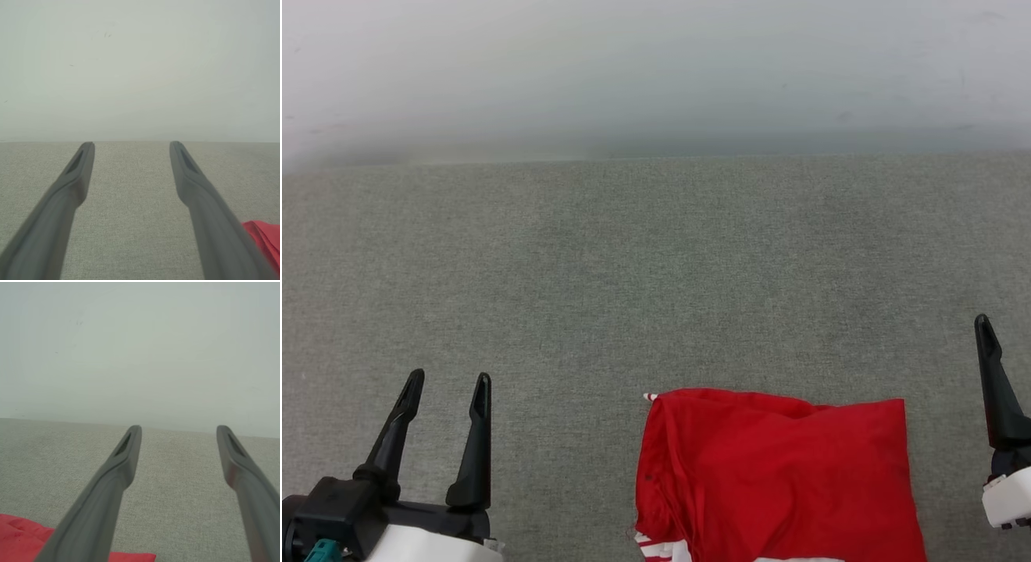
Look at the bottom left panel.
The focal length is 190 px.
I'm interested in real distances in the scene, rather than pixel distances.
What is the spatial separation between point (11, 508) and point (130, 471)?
30.2 cm

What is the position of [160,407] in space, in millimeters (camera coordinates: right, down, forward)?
(71, -51, 661)

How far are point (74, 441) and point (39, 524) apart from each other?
0.692 feet

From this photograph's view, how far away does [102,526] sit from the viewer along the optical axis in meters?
0.064

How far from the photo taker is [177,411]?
647 mm

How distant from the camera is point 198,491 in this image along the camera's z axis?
0.935 ft

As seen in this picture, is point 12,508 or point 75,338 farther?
point 75,338

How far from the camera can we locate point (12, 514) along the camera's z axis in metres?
0.296

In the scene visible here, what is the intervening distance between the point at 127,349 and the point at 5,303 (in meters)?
0.428

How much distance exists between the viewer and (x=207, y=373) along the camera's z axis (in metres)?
0.559

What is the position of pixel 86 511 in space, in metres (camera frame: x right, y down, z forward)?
(-0.017, 0.029, 0.066)

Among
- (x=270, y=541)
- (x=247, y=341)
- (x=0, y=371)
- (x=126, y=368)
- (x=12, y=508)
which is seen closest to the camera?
(x=270, y=541)

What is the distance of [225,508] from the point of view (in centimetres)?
25.2

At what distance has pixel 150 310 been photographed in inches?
21.16

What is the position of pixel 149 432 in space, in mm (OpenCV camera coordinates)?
(25, 26, 483)

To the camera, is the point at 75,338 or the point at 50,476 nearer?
the point at 50,476

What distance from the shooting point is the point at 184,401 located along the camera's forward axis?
0.622 meters

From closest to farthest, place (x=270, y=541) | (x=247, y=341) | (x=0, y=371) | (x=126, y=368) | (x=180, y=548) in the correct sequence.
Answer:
(x=270, y=541)
(x=180, y=548)
(x=247, y=341)
(x=126, y=368)
(x=0, y=371)

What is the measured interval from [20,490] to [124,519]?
182 millimetres

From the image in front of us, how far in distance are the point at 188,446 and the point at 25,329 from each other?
67.1 cm

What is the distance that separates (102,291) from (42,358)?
321 mm

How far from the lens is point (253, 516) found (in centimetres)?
5.8

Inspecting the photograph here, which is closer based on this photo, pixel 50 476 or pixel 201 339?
pixel 50 476
